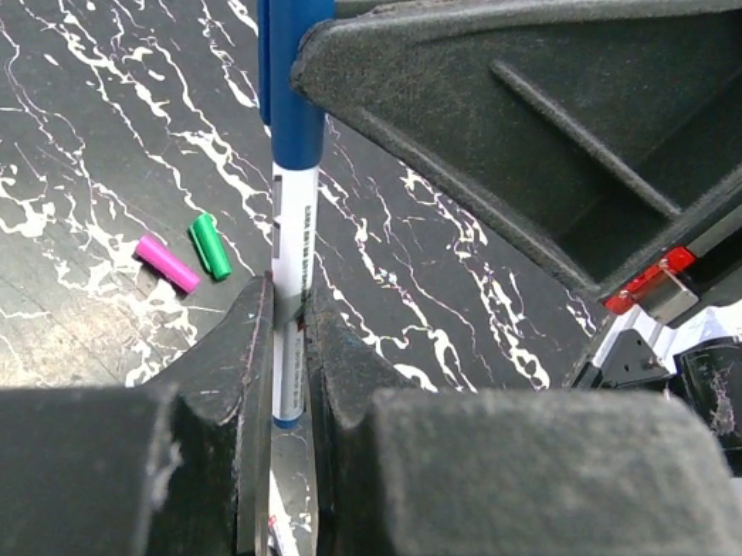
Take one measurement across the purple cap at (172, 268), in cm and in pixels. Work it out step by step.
True size ≈ 4.3 cm
Edge pixels: (137, 241), (196, 286)
Size in the image = √((196 - 137)² + (286 - 241)²) = 74 px
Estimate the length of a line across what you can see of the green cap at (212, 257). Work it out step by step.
True size ≈ 4.3 cm
Edge pixels: (197, 216), (221, 280)
Size in the image = √((221 - 197)² + (280 - 216)²) = 68 px
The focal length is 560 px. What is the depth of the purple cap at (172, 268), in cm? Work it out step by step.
Distance = focal length · true size / size in the image = 560 · 4.3 / 74 = 32.5 cm
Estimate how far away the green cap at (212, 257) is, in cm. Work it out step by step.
Distance = focal length · true size / size in the image = 560 · 4.3 / 68 = 35.4 cm
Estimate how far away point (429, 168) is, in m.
0.11
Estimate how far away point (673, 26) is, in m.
0.10
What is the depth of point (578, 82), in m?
0.10
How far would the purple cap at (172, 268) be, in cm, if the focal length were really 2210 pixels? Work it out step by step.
Distance = focal length · true size / size in the image = 2210 · 4.3 / 74 = 128.4 cm
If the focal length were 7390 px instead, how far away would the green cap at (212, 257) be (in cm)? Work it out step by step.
Distance = focal length · true size / size in the image = 7390 · 4.3 / 68 = 467.3 cm
